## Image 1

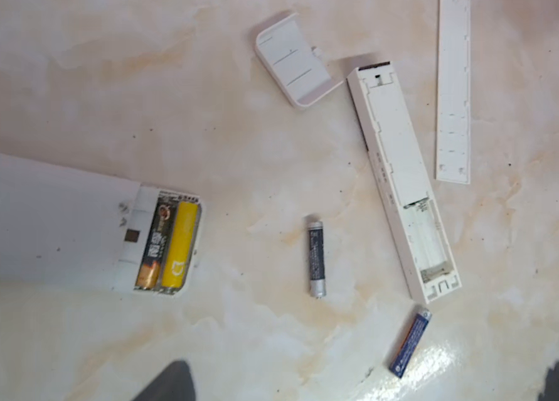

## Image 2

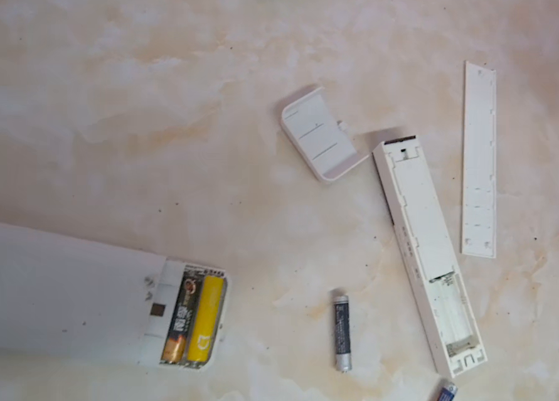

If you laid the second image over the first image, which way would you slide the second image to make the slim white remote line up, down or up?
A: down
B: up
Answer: B
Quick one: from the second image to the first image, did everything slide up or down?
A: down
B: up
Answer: B
